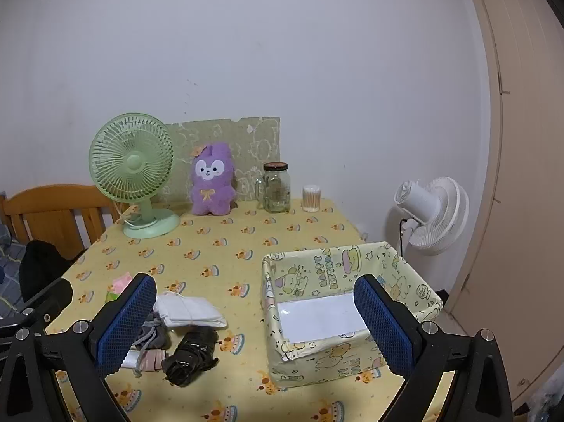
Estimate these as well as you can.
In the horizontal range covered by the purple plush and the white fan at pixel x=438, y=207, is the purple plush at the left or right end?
left
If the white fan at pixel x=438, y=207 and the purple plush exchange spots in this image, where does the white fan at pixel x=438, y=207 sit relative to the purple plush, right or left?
left
